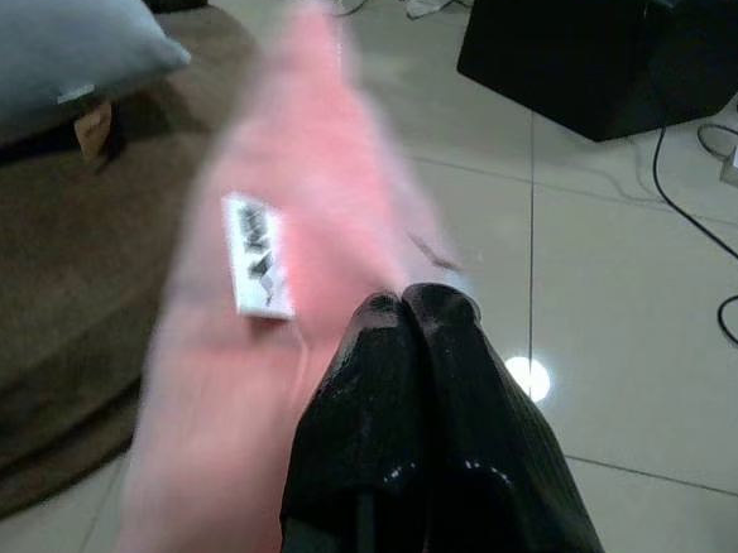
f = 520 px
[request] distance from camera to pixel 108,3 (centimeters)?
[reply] approximately 39.9 cm
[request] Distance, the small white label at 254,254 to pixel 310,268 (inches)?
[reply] approximately 0.6 in
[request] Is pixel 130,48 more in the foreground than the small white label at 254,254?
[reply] no
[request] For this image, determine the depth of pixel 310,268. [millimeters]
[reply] approximately 126 mm
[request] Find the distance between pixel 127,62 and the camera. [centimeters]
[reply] approximately 41.3 cm
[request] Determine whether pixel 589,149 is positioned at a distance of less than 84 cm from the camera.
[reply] no
